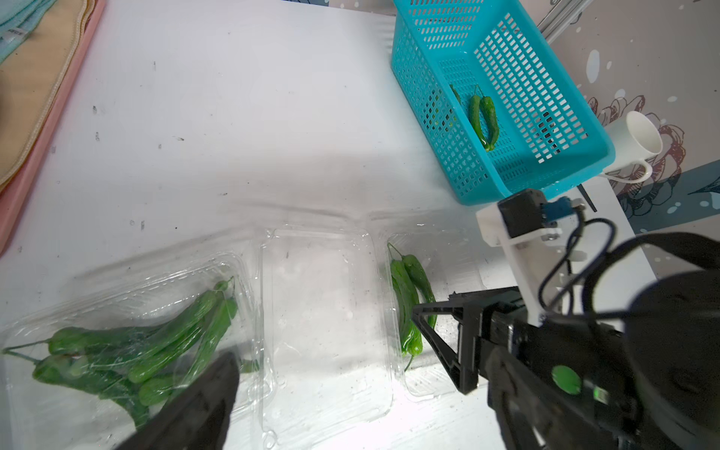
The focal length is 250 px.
left or right of the gripper, the container at x=88, y=427? Answer in a sentence.
=> The answer is left.
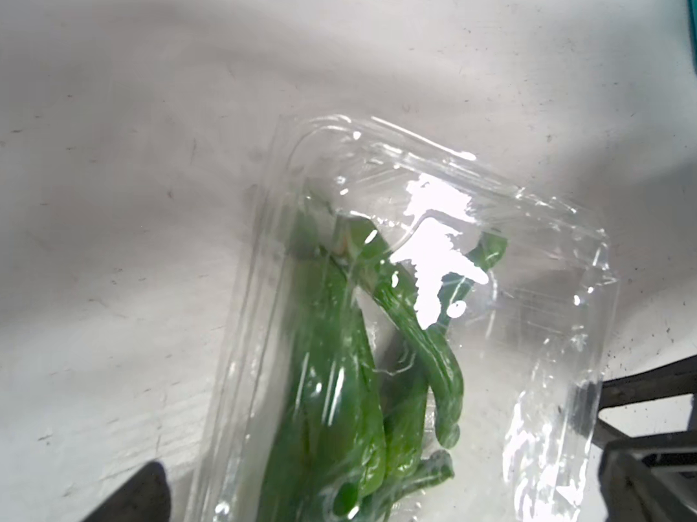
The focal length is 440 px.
left or right of the gripper, the container at x=293, y=380? Answer in a sentence.
=> The answer is left.
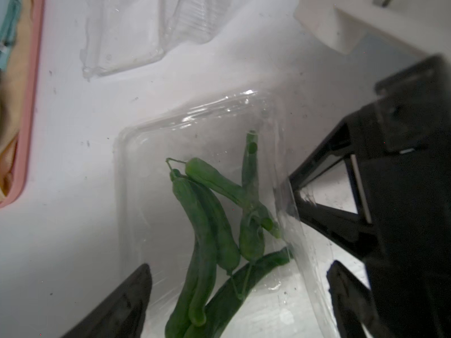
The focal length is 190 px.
left or right of the gripper, the container at x=203, y=130? Answer in a sentence.
=> The answer is left.
